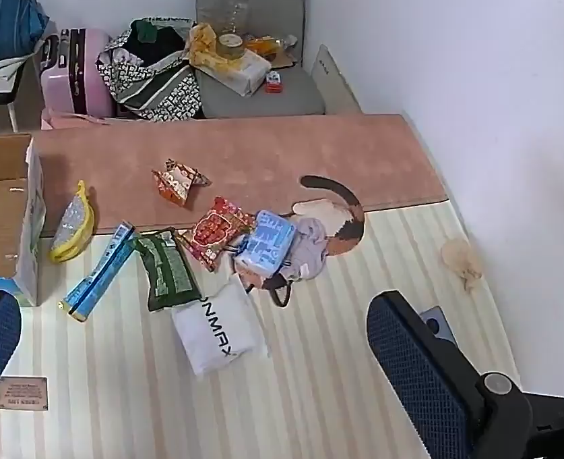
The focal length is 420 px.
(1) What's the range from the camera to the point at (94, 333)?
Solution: roughly 0.56m
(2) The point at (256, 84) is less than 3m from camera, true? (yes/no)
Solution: yes
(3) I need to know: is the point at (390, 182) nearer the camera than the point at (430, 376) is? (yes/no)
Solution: no
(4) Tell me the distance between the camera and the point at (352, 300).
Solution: roughly 0.70m
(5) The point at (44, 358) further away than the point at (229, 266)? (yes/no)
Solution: no
